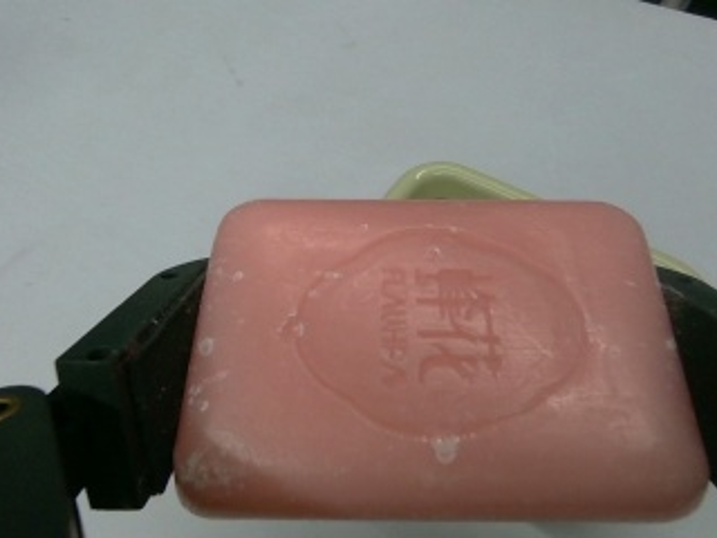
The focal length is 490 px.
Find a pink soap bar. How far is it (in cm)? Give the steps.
Position in the image: (435, 377)
Endpoints: (191, 360), (677, 360)
Size in pixels = 677 − 191 = 486 px
Physical size ≈ 7.2 cm
Depth = focal length × physical size / size in pixels = 490 × 7.2 / 486 = 7.3 cm
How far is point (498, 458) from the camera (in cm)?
6.4
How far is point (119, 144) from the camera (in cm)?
26.7
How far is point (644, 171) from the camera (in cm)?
23.1
